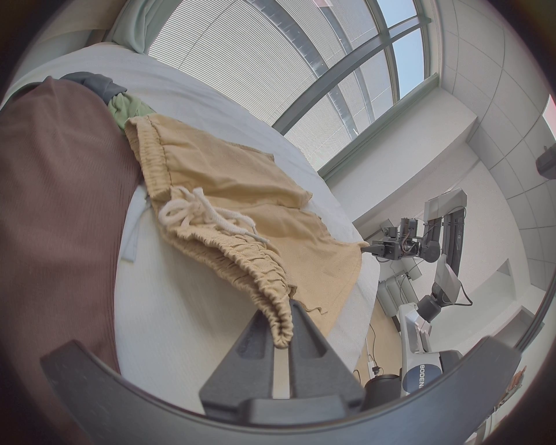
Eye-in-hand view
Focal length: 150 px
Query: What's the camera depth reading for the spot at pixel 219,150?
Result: 0.25 m.
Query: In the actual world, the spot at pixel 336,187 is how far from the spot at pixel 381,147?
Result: 0.85 m.
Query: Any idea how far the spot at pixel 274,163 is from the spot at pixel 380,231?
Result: 2.37 m.
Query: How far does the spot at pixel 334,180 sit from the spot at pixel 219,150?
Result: 2.07 m.
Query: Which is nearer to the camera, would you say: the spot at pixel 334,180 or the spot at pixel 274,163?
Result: The spot at pixel 274,163.
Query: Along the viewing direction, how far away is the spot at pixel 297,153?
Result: 1.21 m.
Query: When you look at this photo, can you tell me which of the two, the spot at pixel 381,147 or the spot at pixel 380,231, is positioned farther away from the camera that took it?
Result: The spot at pixel 380,231.
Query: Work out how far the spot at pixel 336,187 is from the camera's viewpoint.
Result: 2.03 m.
